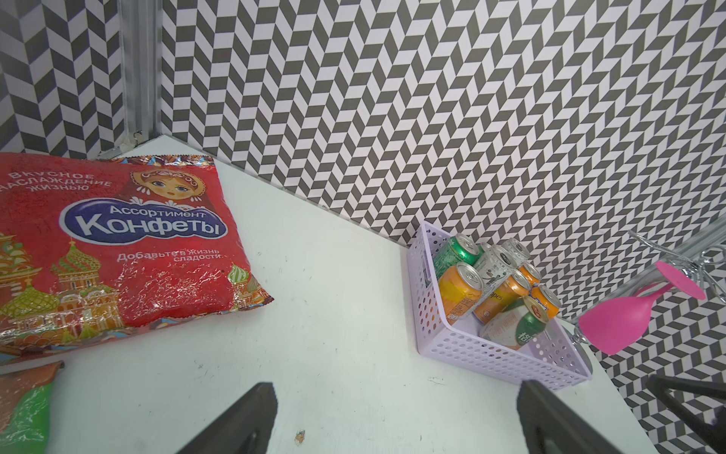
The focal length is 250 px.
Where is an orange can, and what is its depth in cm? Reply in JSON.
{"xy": [515, 287], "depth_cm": 46.7}
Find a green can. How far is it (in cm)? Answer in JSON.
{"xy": [518, 324], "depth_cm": 42.9}
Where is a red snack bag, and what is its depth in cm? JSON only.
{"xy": [122, 254], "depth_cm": 24.2}
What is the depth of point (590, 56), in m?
0.42
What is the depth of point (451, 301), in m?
0.41
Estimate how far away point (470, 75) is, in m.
0.43
